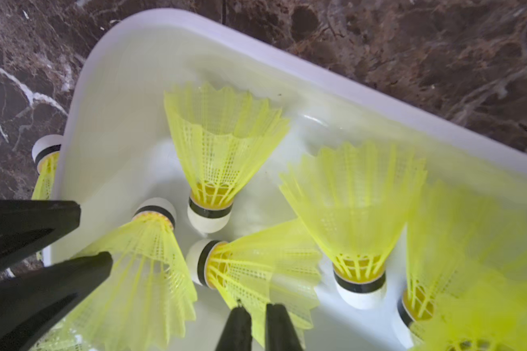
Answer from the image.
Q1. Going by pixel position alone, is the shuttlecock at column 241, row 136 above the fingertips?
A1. Yes.

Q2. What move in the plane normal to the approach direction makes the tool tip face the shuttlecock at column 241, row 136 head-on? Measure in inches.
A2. 0.4 inches left, 1.5 inches up.

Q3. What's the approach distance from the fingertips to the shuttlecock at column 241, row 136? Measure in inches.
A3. Approx. 2.7 inches.

